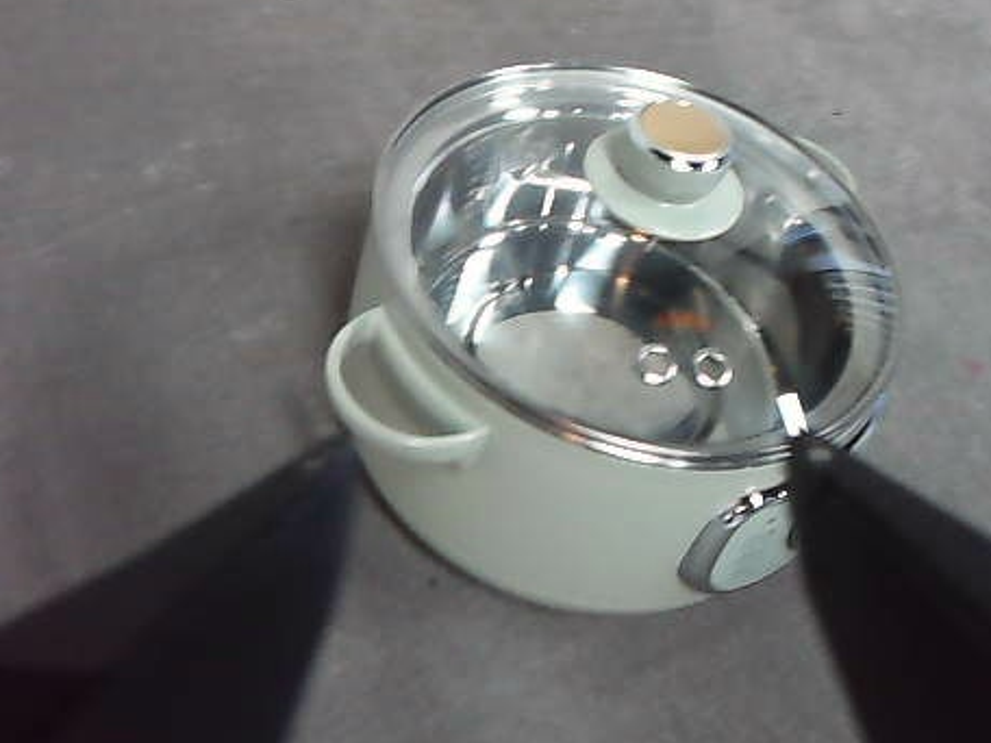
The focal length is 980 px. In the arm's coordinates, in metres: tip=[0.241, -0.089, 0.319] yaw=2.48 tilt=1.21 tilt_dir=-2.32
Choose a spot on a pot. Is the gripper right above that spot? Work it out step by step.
Pot: at (513, 500)
Spot straight below the gripper: below the picture
Offset right in the picture ≈ 0.024 m
Offset up in the picture ≈ 0.139 m
Picture right, in the arm's axes = (cos(yaw), sin(yaw)) = (cos(2.48), sin(2.48)) = (-0.789, 0.614)
Picture up, in the arm's axes = (-sin(yaw), cos(yaw)) = (-0.614, -0.789)
Move = offset right × picture right + offset up × picture up = 0.024 × (-0.789, 0.614) + 0.139 × (-0.614, -0.789) = (-0.104, -0.095) m
Target = tip + move = (0.241, -0.089) + (-0.104, -0.095) = (0.137, -0.184) m
Length of the move = √((-0.104)² + (-0.095)²) = 0.141 m
Lined up (within 0.02 m)? 0.141 ≥ 0.02, so no
